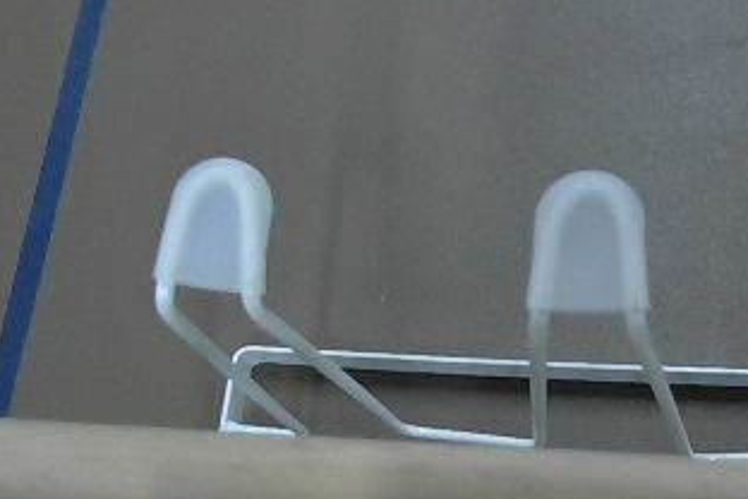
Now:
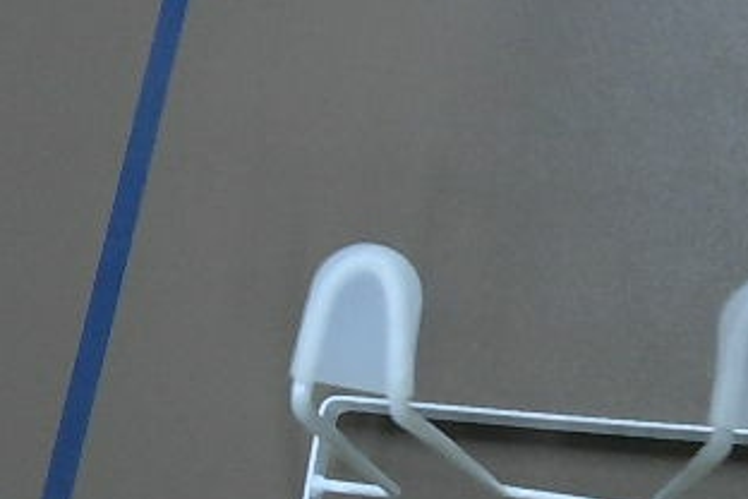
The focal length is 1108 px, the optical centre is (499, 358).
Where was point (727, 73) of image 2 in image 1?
[618, 38]
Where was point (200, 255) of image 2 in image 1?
[121, 221]
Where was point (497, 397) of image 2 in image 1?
[402, 345]
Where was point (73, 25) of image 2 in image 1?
[0, 8]
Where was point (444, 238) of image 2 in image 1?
[353, 199]
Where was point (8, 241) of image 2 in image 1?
out of view
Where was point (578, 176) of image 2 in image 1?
[479, 137]
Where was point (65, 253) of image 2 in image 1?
out of view
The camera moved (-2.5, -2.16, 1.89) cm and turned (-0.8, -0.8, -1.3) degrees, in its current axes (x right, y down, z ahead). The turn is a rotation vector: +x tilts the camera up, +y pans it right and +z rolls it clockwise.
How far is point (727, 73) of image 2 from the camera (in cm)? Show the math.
Match in image 1: (618, 38)
Lens distortion: small
Corrected for the turn = (618, 38) rotated by (0.8, 0.8, 1.3) degrees = (642, 24)
Shift in x = 642 - 727 = -85 px
Pixels from centre = 642 - 499 = 143 px
Depth = (focal length · move right - pixels from centre · move ahead) / shift = (1108 · (-2.5) - 143 · 1.89) / (-85) = (-2770 - 270.27) / (-85) = -3040.27 / (-85) = 35.8 cm
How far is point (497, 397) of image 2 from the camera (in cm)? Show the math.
Match in image 1: (402, 345)
Lens distortion: small
Corrected for the turn = (402, 345) rotated by (0.8, 0.8, 1.3) degrees = (418, 328)
Shift in x = 418 - 497 = -79 px
Pixels from centre = 418 - 499 = -81 px
Depth = (focal length · move right - pixels from centre · move ahead) / shift = (1108 · (-2.5) - (-81) · 1.89) / (-79) = (-2770 - (-153.09)) / (-79) = -2616.91 / (-79) = 33.1 cm
